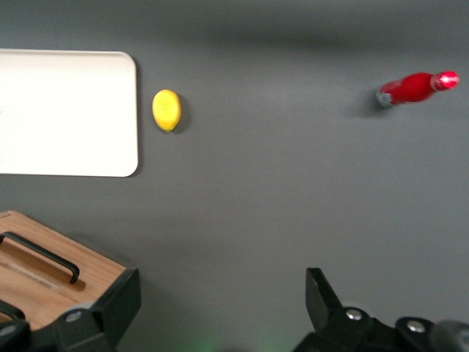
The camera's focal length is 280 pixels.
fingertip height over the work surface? Roughly 492 mm
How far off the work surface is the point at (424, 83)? Roughly 144 mm
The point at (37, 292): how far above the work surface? Roughly 187 mm
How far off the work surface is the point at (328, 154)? Roughly 0 mm
